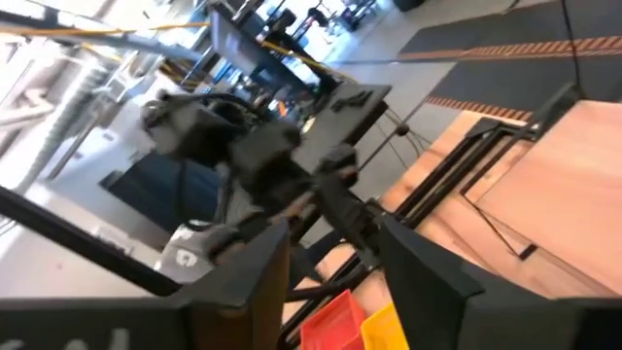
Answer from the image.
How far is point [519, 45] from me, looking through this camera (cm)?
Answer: About 224.1 cm
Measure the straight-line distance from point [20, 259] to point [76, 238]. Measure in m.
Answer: About 4.138 m
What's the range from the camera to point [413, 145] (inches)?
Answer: About 90.4 in
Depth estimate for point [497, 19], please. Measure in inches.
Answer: About 106.1 in
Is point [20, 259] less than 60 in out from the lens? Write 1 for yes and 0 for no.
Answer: 0
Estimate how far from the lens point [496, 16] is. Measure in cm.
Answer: About 275.8 cm
